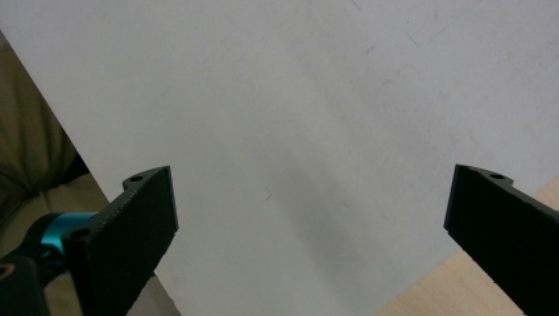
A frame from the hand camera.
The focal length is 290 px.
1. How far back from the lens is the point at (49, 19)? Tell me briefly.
Approximately 240 mm.
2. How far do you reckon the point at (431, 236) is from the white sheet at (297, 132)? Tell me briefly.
I get 115 mm.
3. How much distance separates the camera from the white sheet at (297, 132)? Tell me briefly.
Maybe 207 mm.
